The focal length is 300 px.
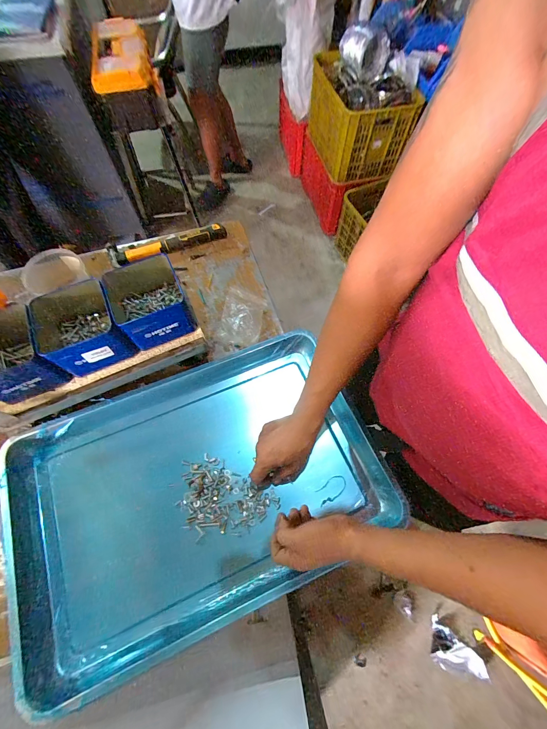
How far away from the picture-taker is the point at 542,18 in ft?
0.538

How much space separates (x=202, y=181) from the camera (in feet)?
6.457

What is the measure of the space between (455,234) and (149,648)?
65.4cm

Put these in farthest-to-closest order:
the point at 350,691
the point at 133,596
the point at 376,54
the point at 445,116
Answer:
1. the point at 376,54
2. the point at 350,691
3. the point at 133,596
4. the point at 445,116

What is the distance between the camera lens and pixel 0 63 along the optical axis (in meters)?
1.219

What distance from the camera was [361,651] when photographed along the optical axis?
1.070 meters

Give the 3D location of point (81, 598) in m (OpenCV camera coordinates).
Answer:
(-0.300, 0.365, 0.475)

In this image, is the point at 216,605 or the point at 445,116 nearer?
the point at 445,116

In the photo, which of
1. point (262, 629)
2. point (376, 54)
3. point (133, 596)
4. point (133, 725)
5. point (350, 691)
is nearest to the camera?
point (133, 725)

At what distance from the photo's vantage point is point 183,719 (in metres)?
0.374

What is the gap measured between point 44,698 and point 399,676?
115.4cm

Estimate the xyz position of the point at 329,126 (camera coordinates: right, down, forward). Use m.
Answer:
(0.254, -1.072, 1.370)

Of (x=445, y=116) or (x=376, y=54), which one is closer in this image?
(x=445, y=116)

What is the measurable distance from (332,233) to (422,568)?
5.932ft

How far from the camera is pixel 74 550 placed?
0.505 metres

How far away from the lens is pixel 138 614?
463 mm

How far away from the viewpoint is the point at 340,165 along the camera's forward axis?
1.430 meters

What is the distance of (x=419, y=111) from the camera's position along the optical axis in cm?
136.8

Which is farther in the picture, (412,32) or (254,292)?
(412,32)

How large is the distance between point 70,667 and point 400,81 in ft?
6.783

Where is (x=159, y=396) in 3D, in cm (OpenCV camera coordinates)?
(-21.6, 6.1, 57.4)

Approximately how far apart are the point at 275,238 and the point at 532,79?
160.1 cm

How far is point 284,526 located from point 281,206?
6.177 ft
